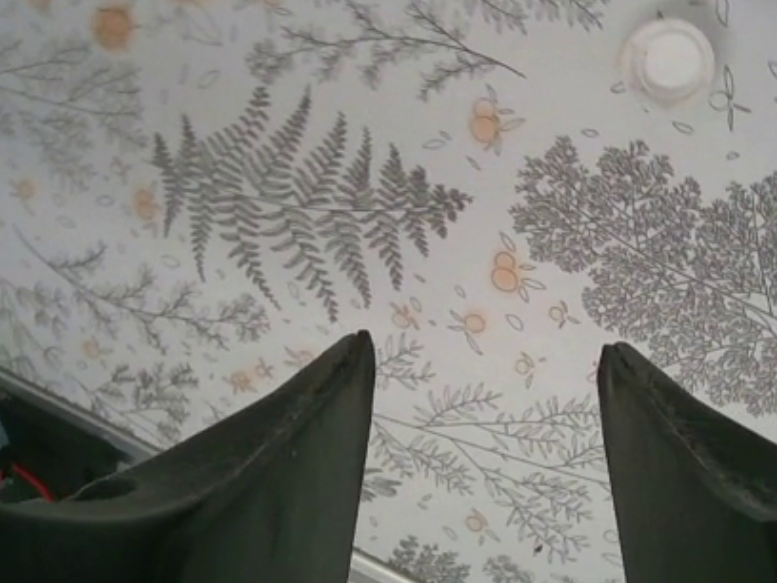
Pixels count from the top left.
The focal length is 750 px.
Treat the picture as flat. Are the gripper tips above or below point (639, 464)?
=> In the picture, the gripper tips are above point (639, 464).
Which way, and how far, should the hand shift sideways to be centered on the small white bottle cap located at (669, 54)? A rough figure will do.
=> Probably 6 centimetres to the right.
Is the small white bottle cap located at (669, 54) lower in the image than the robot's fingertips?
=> No.
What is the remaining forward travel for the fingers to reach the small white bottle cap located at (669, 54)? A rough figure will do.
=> It's 13 centimetres.
